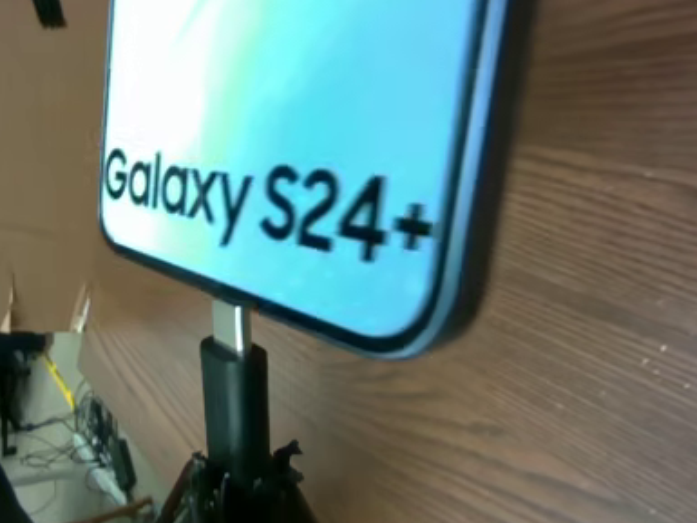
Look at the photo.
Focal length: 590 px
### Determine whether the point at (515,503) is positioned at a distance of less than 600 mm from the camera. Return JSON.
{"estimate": true}

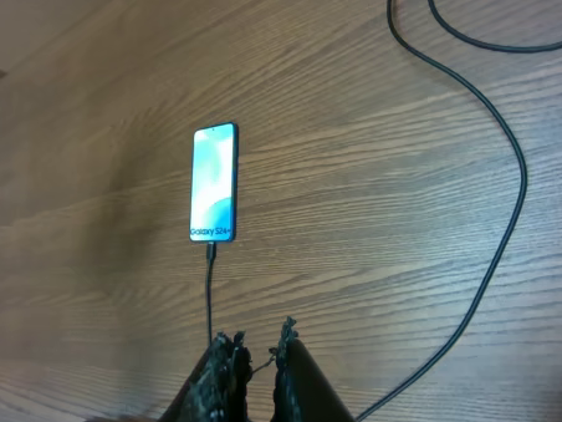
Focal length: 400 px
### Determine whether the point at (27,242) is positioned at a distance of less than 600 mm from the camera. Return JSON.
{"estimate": false}

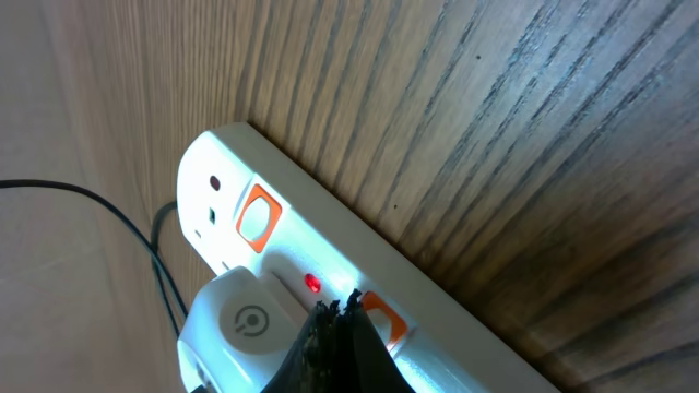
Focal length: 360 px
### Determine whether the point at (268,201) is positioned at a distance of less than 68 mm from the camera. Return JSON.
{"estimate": false}

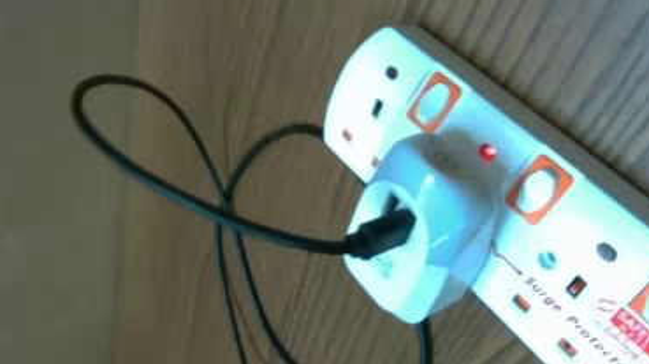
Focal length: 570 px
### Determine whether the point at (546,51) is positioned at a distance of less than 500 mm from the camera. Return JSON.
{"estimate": true}

